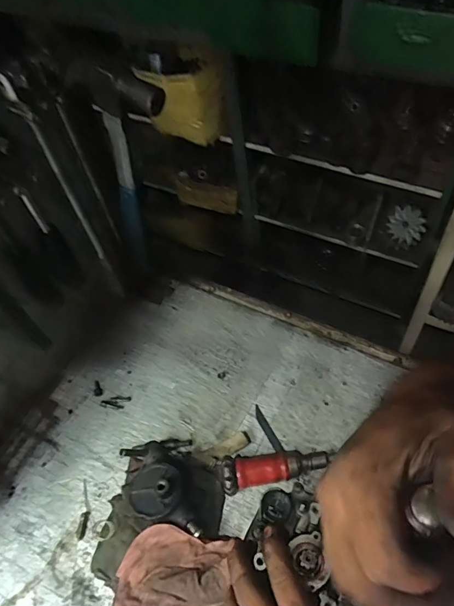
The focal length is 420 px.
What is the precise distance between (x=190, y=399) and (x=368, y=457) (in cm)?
46.6

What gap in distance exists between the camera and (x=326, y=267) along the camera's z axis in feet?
5.464

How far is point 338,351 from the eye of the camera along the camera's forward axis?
669 millimetres

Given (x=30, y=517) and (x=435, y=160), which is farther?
(x=435, y=160)

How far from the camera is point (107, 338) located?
0.723 metres

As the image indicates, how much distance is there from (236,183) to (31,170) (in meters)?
0.999

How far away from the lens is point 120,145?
51.8cm

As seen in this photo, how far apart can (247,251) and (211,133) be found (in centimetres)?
55.2

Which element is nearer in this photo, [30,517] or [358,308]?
[30,517]

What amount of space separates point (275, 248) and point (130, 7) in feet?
2.856

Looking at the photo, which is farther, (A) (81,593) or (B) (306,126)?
(B) (306,126)

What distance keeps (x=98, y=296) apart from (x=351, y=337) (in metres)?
0.412

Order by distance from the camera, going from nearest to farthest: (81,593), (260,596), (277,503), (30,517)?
1. (260,596)
2. (277,503)
3. (81,593)
4. (30,517)

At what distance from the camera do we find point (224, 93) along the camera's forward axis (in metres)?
1.237

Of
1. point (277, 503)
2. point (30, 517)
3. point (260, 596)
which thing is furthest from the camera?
point (30, 517)

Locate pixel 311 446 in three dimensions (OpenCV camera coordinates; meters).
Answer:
(0.121, 0.206, 0.584)

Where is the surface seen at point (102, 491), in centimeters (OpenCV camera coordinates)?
(-17.0, 26.3, 58.7)

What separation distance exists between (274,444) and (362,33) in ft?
2.689

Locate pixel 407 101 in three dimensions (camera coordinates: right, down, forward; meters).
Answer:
(0.449, -0.494, 1.052)

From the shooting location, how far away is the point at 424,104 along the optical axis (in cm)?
104.8

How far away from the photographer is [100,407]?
660mm

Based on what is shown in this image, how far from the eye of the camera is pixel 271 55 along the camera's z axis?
1.046 meters

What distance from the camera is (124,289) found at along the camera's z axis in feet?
2.363
